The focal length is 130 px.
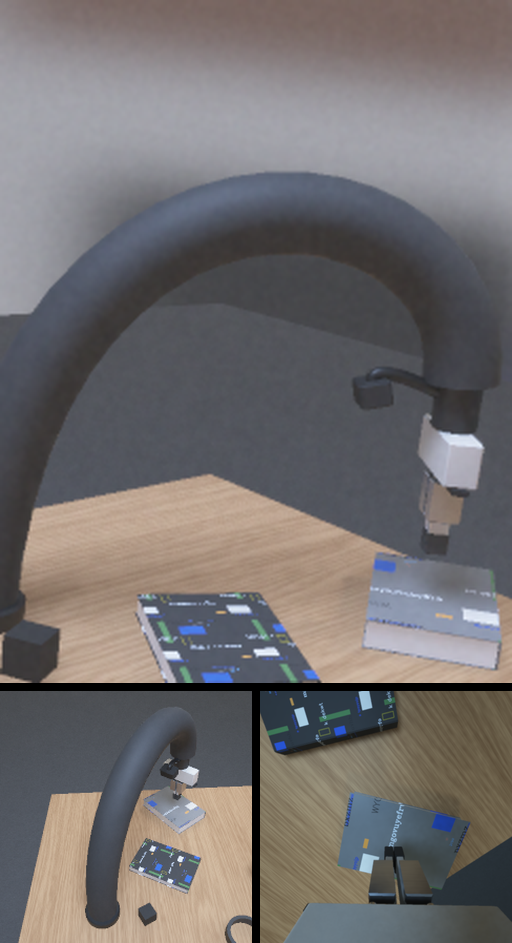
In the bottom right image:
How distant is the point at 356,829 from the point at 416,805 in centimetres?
10.5

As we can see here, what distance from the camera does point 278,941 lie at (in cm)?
29.2

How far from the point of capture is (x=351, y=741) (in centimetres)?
20.0

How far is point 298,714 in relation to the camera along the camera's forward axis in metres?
0.175

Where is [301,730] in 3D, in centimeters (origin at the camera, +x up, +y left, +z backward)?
(11.7, 11.6, -17.9)

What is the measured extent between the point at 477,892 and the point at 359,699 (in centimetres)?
147.1

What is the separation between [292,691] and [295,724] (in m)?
0.036

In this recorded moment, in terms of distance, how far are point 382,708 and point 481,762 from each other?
0.541 feet

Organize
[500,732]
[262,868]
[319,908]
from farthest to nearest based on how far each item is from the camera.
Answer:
1. [262,868]
2. [500,732]
3. [319,908]

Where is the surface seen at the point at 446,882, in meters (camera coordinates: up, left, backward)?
(-0.552, -0.500, -1.090)

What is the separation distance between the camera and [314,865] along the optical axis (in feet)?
0.809

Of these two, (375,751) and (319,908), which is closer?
(319,908)

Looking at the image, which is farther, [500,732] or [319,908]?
[500,732]

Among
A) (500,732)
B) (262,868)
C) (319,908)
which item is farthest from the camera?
(262,868)

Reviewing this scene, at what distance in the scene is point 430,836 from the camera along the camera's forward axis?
0.202 meters

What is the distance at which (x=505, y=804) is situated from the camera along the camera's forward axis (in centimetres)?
21.9

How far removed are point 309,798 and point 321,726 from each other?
0.108 m

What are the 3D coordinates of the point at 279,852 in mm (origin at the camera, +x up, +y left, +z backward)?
(-70, 203, -241)

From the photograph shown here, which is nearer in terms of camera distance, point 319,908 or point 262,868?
point 319,908

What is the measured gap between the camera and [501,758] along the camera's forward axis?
0.670 ft

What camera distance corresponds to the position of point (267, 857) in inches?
9.58

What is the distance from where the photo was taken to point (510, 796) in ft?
0.710

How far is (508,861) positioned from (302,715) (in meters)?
1.466
